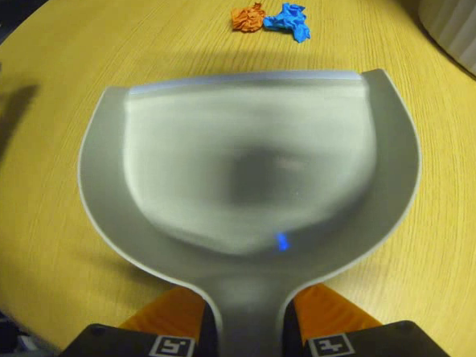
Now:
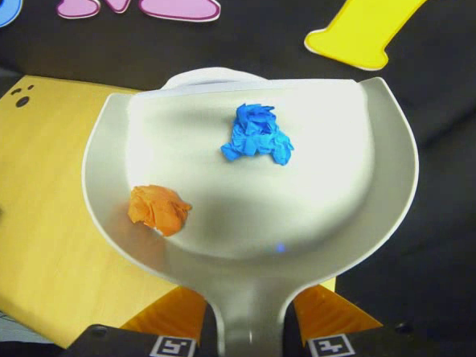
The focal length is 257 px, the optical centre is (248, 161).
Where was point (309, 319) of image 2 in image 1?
on the gripper
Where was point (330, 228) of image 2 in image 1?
moved
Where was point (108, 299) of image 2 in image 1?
hidden
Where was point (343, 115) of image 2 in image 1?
moved
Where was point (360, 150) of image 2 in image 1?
moved
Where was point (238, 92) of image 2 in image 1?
moved
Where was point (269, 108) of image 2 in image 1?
moved
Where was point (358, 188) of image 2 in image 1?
moved
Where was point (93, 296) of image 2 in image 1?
hidden
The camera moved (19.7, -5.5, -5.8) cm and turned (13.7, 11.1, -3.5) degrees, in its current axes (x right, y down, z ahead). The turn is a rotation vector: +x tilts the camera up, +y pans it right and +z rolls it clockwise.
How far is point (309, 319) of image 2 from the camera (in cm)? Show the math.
In image 1: it moves with the camera, so can't triangulate
Depth ≈ 8.6 cm
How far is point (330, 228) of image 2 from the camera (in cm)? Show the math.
In image 1: it moved, so can't triangulate
Depth ≈ 14.2 cm
